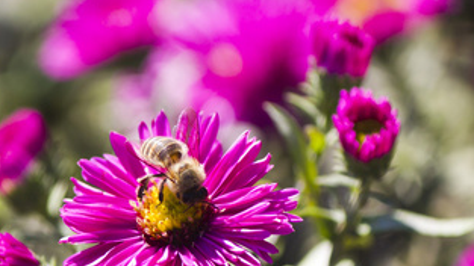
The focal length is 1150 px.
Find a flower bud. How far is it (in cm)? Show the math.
Location: (365, 132)
Edges: (356, 88), (376, 177)
Size in the image = sqrt((376 - 356)**2 + (177 - 88)**2) = 91 px
Actual size ~ 1.2 cm
Distance from the camera = focal length * actual size / size in the image = 1150 * 1.2 / 91 = 15.2 cm
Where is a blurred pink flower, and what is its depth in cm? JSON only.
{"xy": [15, 147], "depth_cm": 18.4}
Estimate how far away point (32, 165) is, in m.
0.18
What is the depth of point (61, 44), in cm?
25.8
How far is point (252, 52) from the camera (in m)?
0.21
